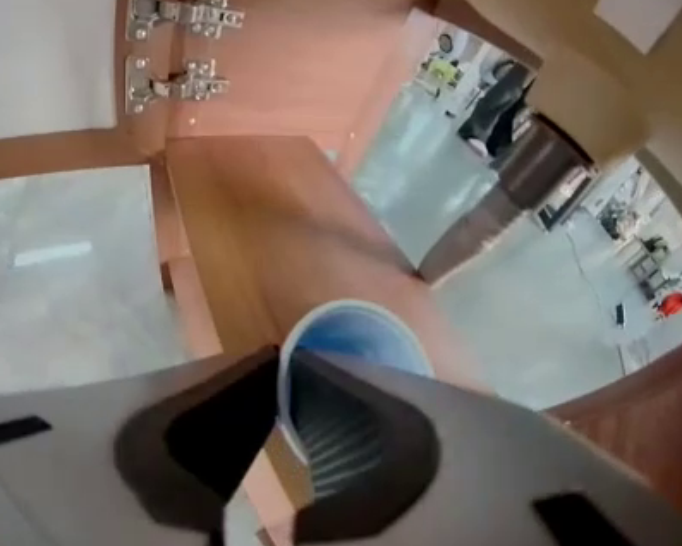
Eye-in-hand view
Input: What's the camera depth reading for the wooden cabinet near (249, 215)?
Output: about 0.246 m
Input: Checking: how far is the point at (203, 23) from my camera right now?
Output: about 0.143 m
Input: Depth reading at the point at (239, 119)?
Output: about 0.267 m
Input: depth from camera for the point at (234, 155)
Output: about 0.275 m
